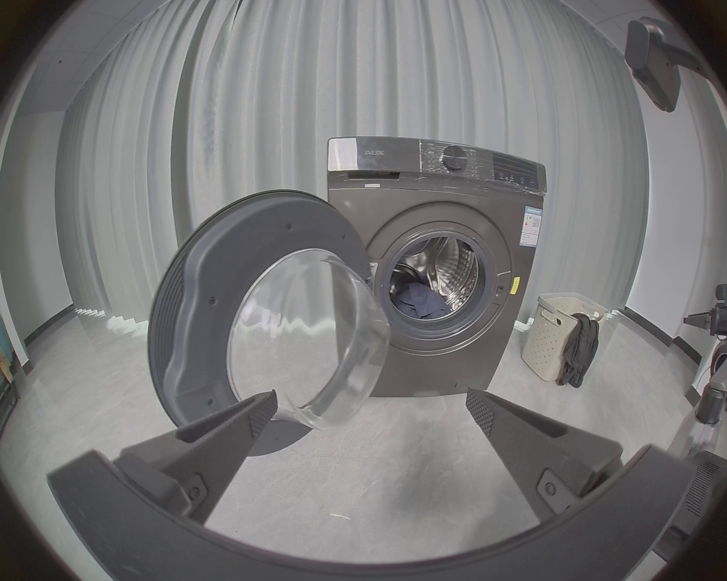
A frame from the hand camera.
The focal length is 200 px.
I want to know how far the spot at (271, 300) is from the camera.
24.3 centimetres
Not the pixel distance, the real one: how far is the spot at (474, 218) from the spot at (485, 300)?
24.4 centimetres
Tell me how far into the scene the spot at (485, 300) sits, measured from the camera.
54.4 centimetres
